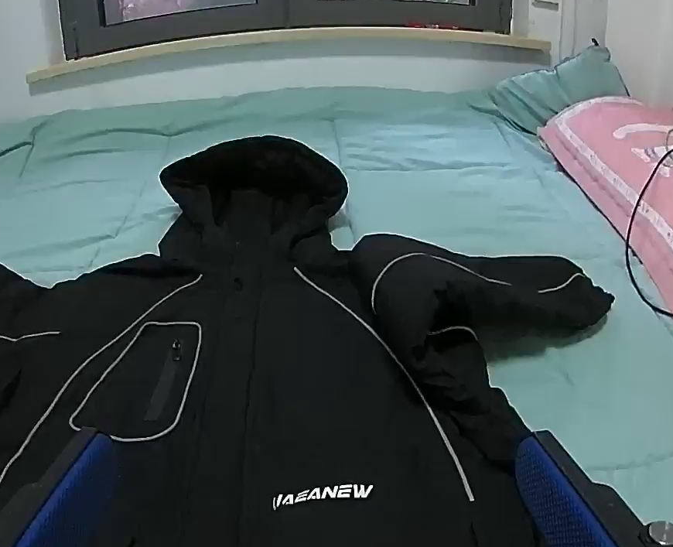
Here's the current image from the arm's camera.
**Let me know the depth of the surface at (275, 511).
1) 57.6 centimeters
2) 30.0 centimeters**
2

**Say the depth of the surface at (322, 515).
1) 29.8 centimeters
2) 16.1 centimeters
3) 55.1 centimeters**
1

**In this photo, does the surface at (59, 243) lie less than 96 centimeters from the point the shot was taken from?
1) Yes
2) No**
1

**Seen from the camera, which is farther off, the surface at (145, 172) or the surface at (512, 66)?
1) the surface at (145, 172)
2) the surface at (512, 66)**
2

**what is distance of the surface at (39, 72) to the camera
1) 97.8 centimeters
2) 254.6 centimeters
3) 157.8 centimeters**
1

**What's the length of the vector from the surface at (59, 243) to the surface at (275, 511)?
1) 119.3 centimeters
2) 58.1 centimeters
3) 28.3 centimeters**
2

